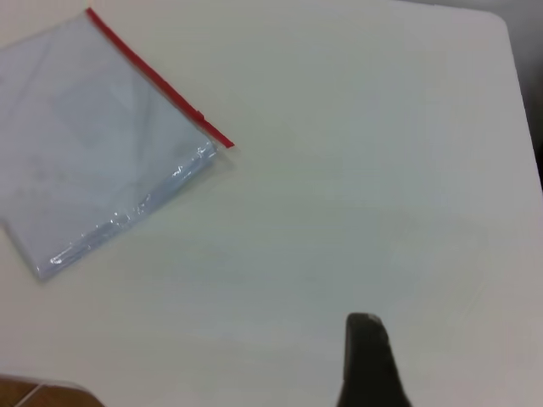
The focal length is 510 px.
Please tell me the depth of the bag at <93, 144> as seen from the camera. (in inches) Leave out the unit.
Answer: 22.1
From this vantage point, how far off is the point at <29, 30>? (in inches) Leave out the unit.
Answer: 25.4
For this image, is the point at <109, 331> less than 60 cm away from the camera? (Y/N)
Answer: Y
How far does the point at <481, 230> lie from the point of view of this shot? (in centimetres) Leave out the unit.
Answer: 53.1
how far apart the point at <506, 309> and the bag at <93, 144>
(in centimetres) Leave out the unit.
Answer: 45.0
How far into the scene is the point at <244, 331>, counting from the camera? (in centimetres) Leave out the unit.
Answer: 46.8
